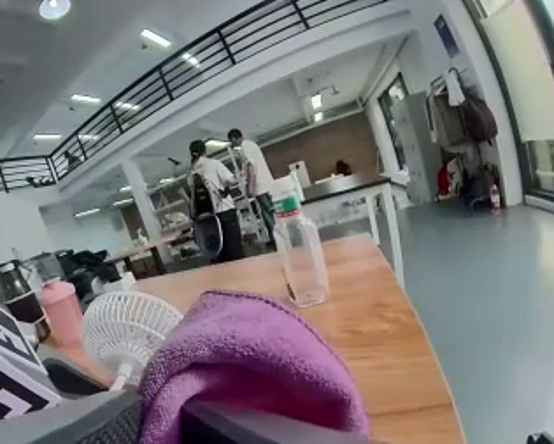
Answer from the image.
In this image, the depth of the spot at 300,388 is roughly 0.10 m.
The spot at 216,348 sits 0.09 m from the camera.
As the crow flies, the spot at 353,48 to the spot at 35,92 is 5.73 m.
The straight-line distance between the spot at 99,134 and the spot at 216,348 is 5.88 m.
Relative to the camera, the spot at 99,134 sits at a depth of 4.47 m.
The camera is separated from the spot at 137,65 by 4.18 m.
